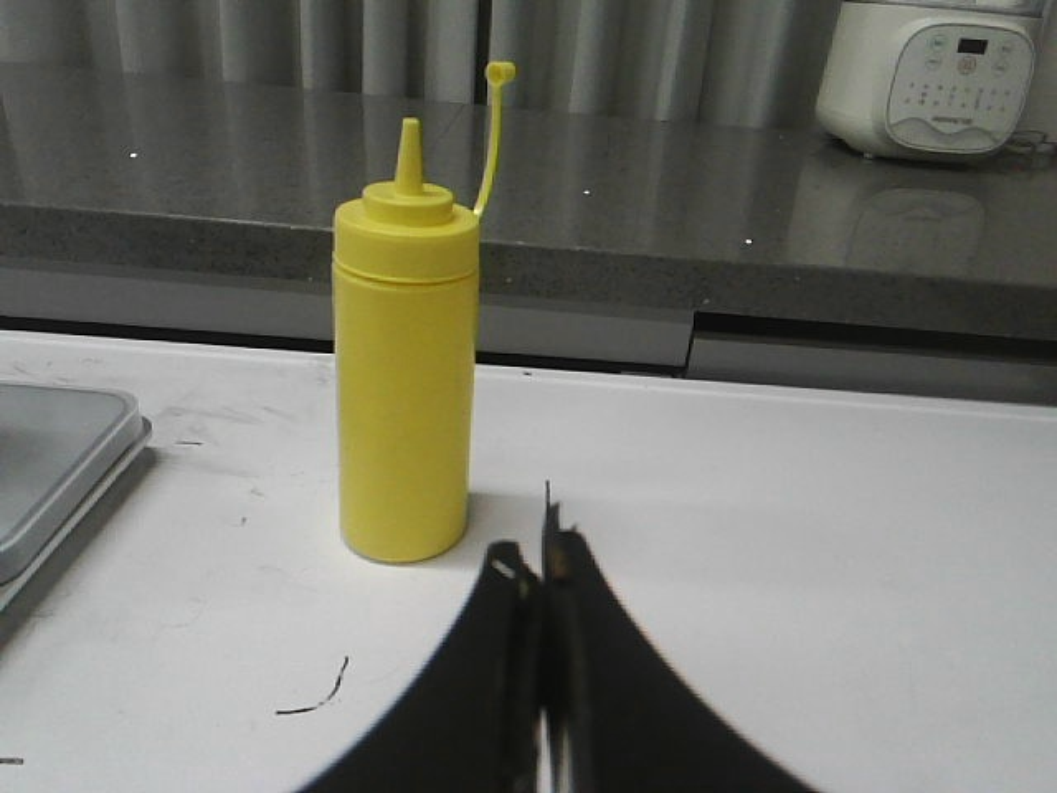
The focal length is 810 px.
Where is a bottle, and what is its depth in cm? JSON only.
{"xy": [405, 398], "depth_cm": 35.0}
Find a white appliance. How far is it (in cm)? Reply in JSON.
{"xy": [933, 75], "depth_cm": 87.9}
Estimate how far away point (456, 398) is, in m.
0.37
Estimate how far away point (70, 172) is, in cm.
62.2
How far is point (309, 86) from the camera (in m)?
1.11
